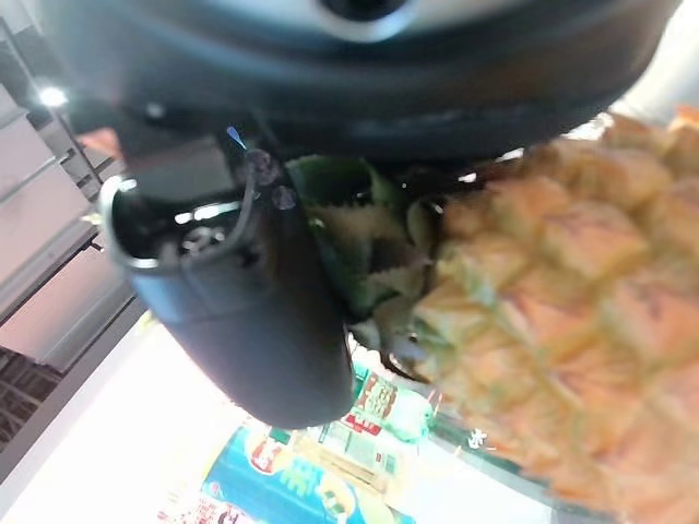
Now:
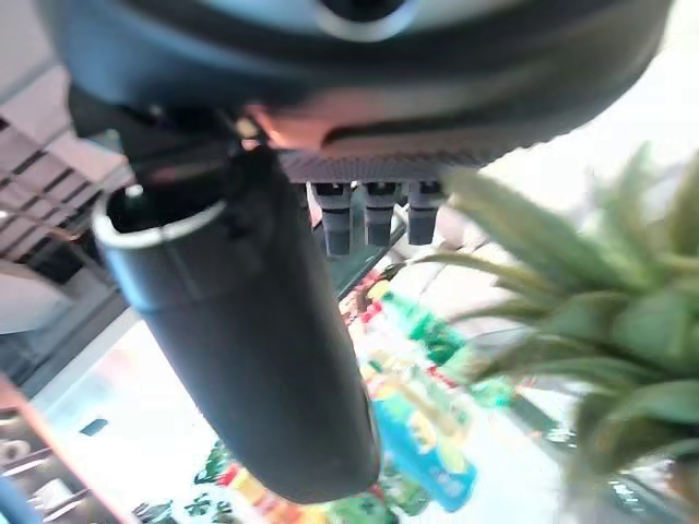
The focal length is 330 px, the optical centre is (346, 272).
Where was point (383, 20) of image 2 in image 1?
on the gripper
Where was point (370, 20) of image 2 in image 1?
on the gripper
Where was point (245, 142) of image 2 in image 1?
moved
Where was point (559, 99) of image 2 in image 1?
on the gripper
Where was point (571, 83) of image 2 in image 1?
on the gripper
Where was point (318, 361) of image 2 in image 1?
on the gripper
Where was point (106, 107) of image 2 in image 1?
on the gripper
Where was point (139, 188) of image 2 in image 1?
on the gripper
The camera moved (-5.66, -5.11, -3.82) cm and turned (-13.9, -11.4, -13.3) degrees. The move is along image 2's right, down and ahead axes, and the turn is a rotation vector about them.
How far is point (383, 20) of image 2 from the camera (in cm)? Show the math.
Match in image 1: it moves with the camera, so can't triangulate
Depth by eye: about 4.2 cm
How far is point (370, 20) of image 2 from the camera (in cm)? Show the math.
Match in image 1: it moves with the camera, so can't triangulate
Depth by eye: about 4.2 cm
